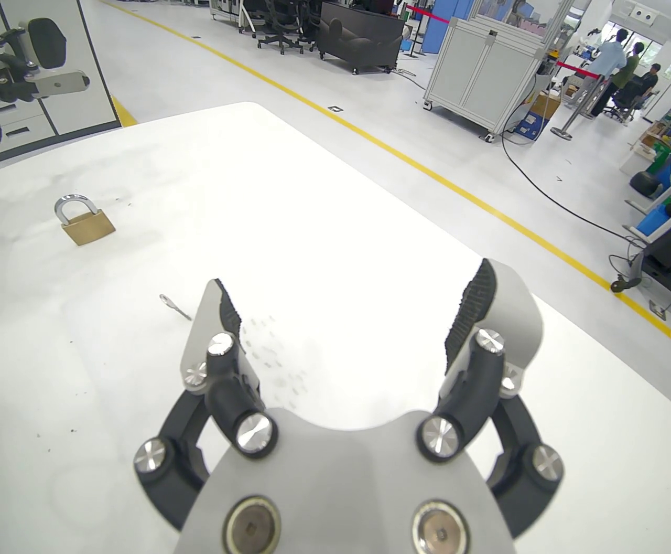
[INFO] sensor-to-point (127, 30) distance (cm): 306
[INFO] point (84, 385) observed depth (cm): 20
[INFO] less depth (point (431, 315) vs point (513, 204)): point (431, 315)
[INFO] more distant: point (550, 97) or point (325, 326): point (550, 97)
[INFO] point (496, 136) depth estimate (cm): 276
